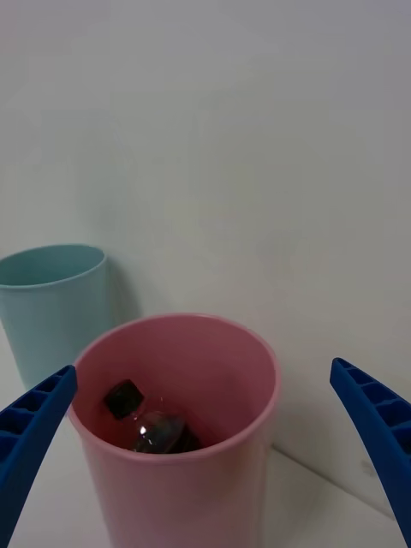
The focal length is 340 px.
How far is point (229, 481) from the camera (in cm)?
21.9
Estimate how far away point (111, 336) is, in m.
0.312
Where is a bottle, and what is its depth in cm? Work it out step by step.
Pixel: (143, 425)
Edge pixels: (125, 440), (167, 410)
Span in the image = √((167 − 125)² + (440 − 410)²) = 52 px
Actual span ≈ 5.3 cm
Distance = focal length × actual span ÷ span in the image = 340 × 5.3 ÷ 52 = 34.7 cm
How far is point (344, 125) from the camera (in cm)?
27.4
